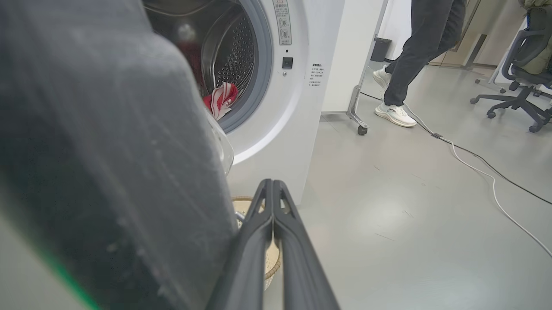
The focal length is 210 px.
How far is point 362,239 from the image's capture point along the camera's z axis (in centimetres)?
60.5

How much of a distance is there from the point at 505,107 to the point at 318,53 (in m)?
2.096

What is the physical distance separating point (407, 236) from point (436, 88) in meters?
1.916

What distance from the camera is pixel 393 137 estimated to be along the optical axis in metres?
1.122

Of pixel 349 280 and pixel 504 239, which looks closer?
pixel 349 280

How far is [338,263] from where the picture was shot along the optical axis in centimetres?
54.1

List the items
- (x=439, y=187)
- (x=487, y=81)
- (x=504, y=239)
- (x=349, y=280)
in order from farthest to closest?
1. (x=487, y=81)
2. (x=439, y=187)
3. (x=504, y=239)
4. (x=349, y=280)

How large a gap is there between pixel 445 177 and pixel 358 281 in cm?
66.7

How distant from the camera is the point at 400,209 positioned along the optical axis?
713 mm

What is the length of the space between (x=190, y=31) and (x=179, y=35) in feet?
0.104

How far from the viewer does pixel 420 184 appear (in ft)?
2.697

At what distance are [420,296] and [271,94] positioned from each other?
1.924ft

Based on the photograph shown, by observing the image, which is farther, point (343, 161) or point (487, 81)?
point (487, 81)

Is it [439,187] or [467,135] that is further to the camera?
[467,135]

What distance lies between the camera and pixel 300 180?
23.05 inches

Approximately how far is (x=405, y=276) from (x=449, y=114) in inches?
55.46

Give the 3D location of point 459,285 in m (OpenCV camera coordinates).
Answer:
(0.469, 0.345, 0.511)

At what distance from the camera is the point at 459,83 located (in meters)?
2.183

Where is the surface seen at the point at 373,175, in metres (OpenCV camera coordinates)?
(0.397, 0.100, 0.852)

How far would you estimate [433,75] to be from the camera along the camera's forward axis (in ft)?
7.676

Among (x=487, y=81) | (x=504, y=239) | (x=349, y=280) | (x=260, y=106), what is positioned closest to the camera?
(x=260, y=106)

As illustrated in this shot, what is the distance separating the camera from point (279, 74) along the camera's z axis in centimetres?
39.5

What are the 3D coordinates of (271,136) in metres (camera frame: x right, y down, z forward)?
(-0.009, -0.030, 0.468)
